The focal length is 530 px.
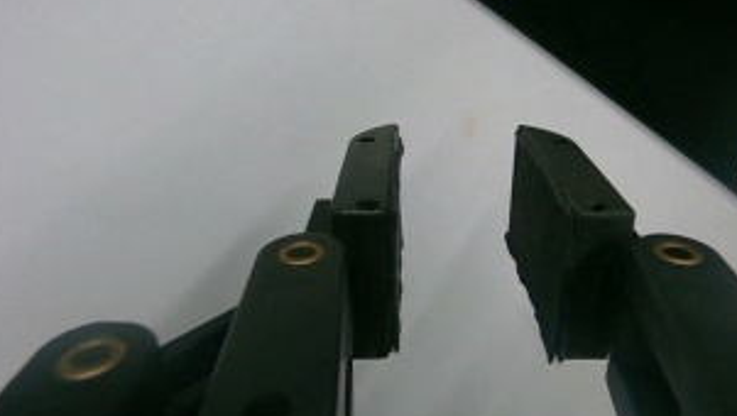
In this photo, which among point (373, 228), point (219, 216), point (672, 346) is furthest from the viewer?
point (219, 216)

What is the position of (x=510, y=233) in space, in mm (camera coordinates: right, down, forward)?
(32, 6, 115)

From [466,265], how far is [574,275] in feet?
0.224

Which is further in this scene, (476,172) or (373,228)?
(476,172)

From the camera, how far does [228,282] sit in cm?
14.0

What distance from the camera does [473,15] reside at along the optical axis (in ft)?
0.609

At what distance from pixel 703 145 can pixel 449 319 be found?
11.1cm

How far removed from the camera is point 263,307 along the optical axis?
0.068 meters

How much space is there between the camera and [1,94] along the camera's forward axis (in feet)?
0.507

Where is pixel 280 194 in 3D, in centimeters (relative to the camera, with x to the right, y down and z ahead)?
(-2.4, -0.4, 15.1)

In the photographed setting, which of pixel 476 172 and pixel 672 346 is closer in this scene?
pixel 672 346

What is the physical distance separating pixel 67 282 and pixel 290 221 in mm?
55

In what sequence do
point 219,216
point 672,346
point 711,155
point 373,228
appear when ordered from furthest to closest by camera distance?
point 711,155
point 219,216
point 373,228
point 672,346

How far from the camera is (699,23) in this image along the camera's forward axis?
0.637 feet

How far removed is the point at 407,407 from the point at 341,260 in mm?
71

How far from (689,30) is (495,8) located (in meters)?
0.079

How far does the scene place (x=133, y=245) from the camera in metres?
0.142

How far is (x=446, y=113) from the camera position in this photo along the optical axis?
0.168 metres

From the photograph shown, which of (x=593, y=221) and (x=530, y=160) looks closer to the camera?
(x=593, y=221)

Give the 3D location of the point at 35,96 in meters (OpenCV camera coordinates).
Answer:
(-0.091, -0.031, 0.156)

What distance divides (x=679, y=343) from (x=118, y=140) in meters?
0.145

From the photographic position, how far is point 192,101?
0.160 metres

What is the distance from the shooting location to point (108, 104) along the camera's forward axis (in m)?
0.157
